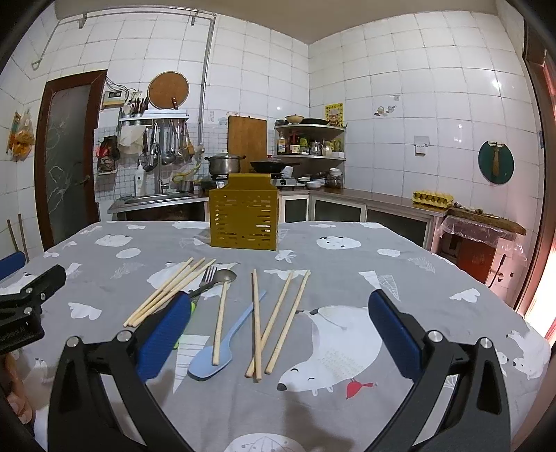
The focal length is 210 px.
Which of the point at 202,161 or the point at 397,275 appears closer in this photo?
the point at 397,275

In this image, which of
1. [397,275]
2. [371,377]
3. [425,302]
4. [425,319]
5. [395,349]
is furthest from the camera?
[397,275]

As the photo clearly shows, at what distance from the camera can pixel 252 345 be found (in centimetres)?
20.3

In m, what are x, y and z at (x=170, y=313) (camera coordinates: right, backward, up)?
(-0.049, -0.083, -0.039)

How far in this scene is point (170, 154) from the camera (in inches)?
58.30

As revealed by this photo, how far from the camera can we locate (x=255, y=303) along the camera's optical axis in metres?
0.268

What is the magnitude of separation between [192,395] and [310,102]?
9.240ft

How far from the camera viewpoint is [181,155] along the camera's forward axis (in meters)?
1.544

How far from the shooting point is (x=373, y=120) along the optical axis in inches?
68.98

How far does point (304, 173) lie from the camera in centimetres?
239.5

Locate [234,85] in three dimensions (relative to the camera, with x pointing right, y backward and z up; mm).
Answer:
(-436, -1719, 1397)

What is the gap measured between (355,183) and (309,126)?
0.743 metres

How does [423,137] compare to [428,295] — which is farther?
[423,137]

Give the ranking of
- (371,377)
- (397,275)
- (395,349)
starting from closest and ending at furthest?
(395,349) < (371,377) < (397,275)

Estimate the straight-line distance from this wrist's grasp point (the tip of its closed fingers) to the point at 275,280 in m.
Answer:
0.218

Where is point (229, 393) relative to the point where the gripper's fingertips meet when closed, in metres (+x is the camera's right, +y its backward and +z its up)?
(-0.043, -0.011, -0.105)

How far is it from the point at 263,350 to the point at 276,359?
0.060ft

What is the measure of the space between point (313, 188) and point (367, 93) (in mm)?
1161

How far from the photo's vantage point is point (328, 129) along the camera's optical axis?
2.010 metres

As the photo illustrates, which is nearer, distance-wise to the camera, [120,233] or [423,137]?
[120,233]

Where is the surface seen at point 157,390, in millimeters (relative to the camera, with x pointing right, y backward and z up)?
(-107, -125, -144)

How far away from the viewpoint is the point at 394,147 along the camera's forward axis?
1650 millimetres

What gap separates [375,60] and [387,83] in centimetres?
32.0

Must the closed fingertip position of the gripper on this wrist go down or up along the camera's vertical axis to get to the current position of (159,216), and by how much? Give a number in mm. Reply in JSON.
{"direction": "up", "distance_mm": 109}

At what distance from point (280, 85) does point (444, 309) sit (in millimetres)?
2505

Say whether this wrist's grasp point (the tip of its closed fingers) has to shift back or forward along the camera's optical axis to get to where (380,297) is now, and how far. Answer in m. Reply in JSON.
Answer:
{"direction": "back", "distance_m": 0.037}

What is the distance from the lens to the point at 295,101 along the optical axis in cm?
219.8
